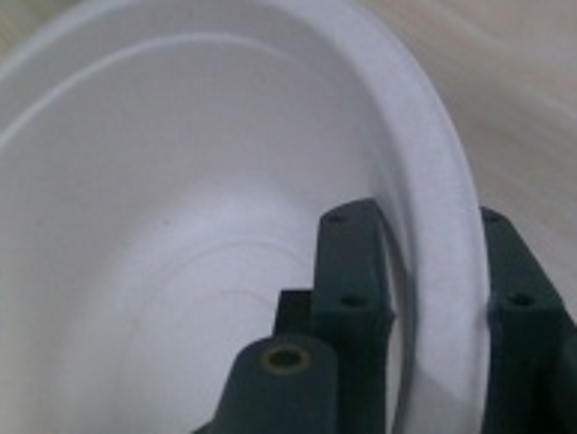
Tell me the distance from the viewpoint to the spot at pixel [539, 91]. Use centimetres.
About 16.5 centimeters from the camera.

Is the spot at pixel [31, 4] farther from the camera than the spot at pixel [575, 261], or is it the other way around?
That's the spot at pixel [31, 4].

For the log: distance between the spot at pixel [31, 4] and the spot at pixel [542, 109] (centimetres)?
19.3 centimeters

How far are the spot at pixel [506, 181] and the spot at pixel [542, 61] from each other (centimetres)?
Close to 3.7 centimeters.

What is the distance between the camera and the spot at pixel [542, 61] (centimetres)?
Somewhere near 16.8 centimeters.

I want to know how far the spot at pixel [542, 109] is from the camera. Use centimetres.
Somewhere near 16.2 centimeters.

Compute the depth of the spot at pixel [506, 181] in camera coordinates. Use centimetres.
Its depth is about 15.8 centimeters.

